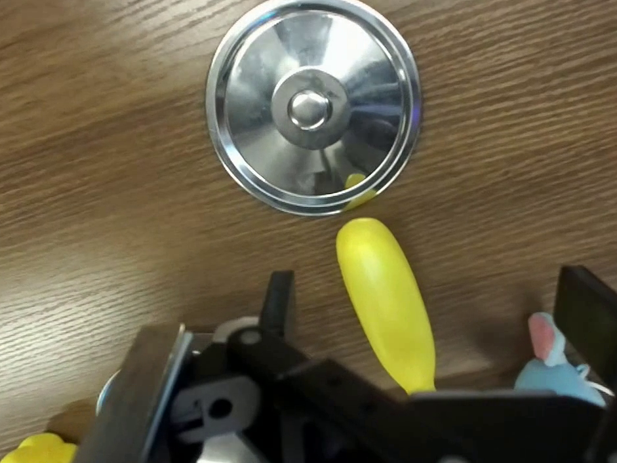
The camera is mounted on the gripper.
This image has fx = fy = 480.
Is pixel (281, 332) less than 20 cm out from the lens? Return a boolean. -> True
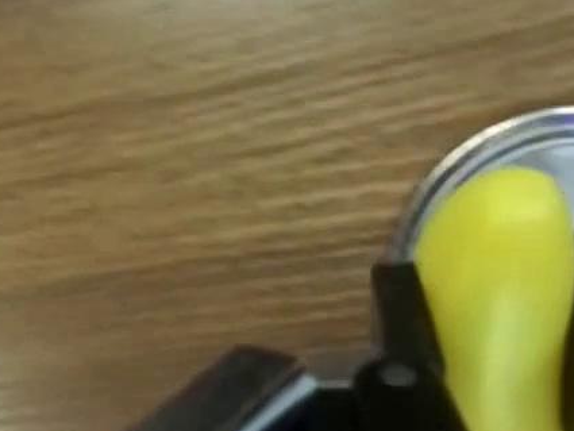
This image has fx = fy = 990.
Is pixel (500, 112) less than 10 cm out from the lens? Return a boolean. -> False
